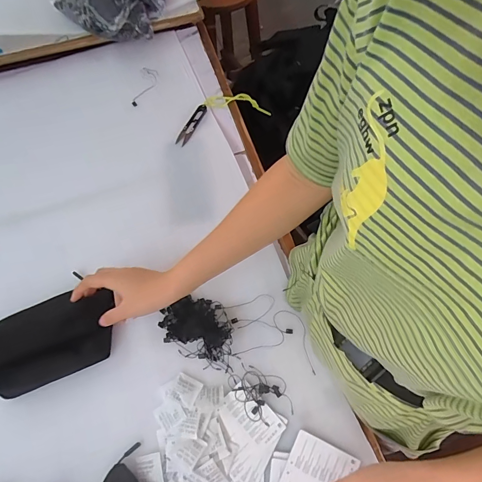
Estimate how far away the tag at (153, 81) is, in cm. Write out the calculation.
Endpoints: (148, 67), (136, 107)
Actual size ≈ 8.2 cm
Size in the image = sqrt((148 - 136)^2 + (107 - 67)^2) = 42 px
Focal length ≈ 350 px
Distance = focal length * actual size / size in the image = 350 * 8.2 / 42 = 68.3 cm
